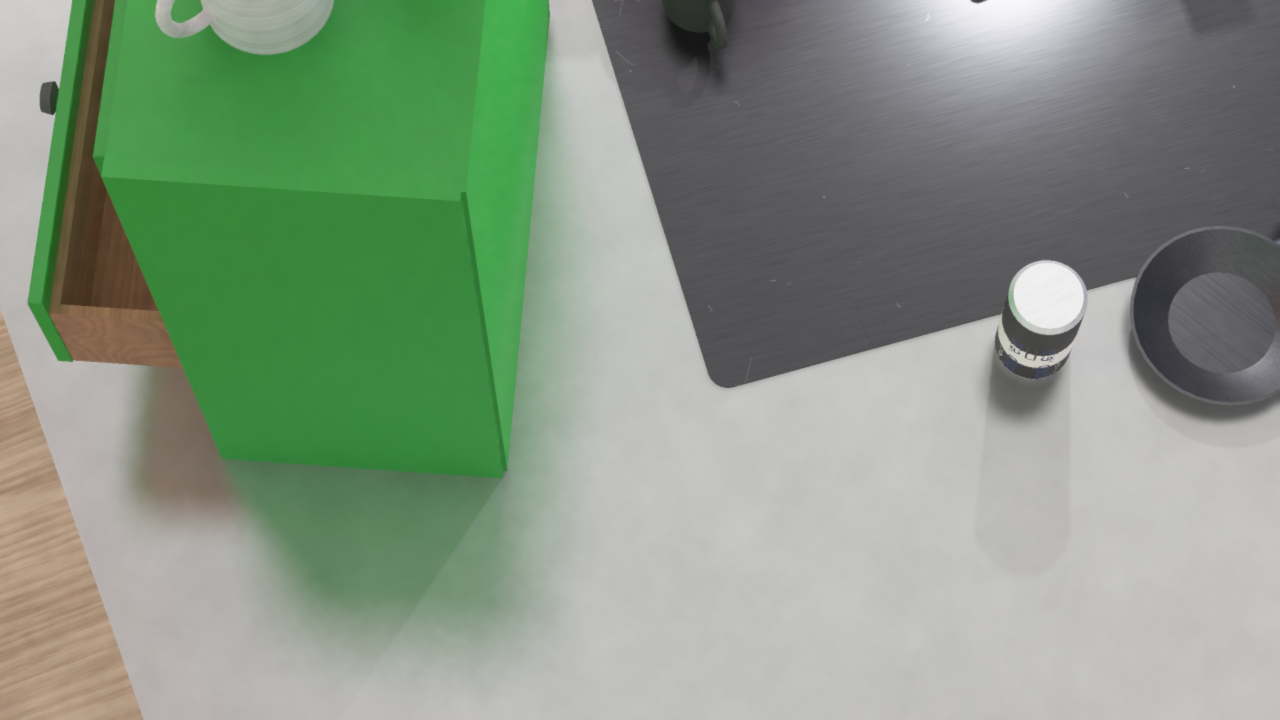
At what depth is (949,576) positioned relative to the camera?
105.94 inches

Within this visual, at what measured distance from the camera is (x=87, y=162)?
254.3cm

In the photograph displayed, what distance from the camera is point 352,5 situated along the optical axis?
2178 mm

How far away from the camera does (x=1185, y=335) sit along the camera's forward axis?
2.757 metres

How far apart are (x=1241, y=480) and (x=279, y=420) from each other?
0.819m

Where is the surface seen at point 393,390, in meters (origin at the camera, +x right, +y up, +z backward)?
(-0.195, -0.024, -2.518)

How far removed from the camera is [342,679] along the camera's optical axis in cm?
266.4

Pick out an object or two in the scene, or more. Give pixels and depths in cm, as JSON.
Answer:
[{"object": "mug", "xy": [702, 17], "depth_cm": 282.8}]

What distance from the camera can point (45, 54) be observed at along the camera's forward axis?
9.368 ft

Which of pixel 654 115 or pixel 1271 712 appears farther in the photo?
pixel 654 115

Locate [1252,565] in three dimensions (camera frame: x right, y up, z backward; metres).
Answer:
(0.519, -0.174, -2.693)

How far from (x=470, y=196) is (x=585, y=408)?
1.963 feet

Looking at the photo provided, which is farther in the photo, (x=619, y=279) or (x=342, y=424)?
(x=619, y=279)

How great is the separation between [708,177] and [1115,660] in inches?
21.77

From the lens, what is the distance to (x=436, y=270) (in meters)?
2.257

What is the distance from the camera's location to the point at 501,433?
2.626 metres

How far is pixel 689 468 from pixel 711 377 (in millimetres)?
84
